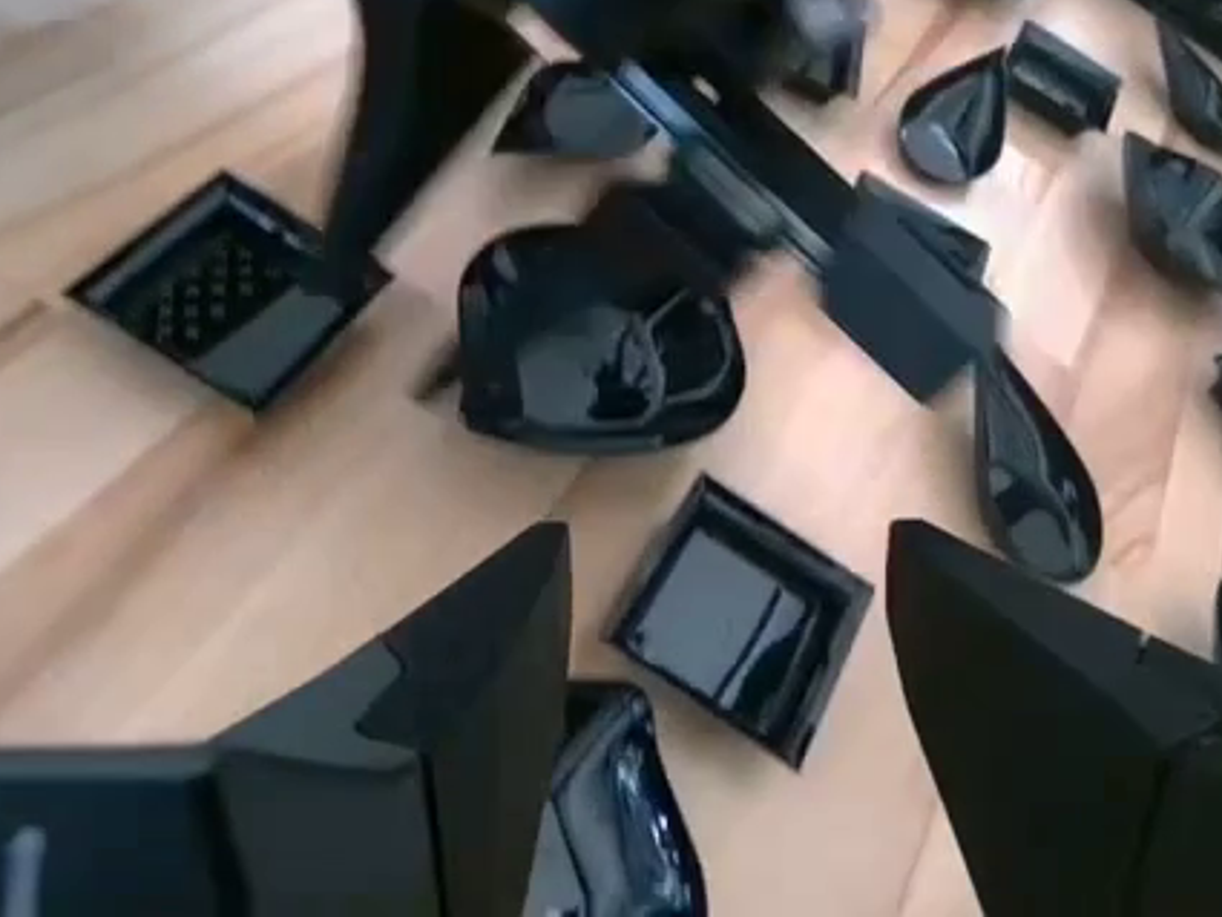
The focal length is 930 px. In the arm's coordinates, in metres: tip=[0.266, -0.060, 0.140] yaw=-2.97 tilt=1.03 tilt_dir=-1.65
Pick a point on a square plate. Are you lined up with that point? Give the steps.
Square plate: at (728, 622)
Going straight down, the gripper lands at: (462, 827)
Error right in the picture ~ 0.068 m
Error up in the picture ~ 0.057 m
Picture right, in the arm's axes = (cos(yaw), sin(yaw)) = (cos(-2.97), sin(-2.97)) = (-0.985, -0.171)
Picture up, in the arm's axes = (-sin(yaw), cos(yaw)) = (0.171, -0.985)
Move = error right * picture right + error up * picture up = 0.068 * (-0.985, -0.171) + 0.057 * (0.171, -0.985) = (-0.057, -0.068) m
New position = tip + move = (0.266, -0.060) + (-0.057, -0.068) = (0.209, -0.128) m
Distance to move = sqrt((-0.057)**2 + (-0.068)**2) = 0.089 m
Lined up (within 0.02 m)? 0.089 >= 0.02, so no
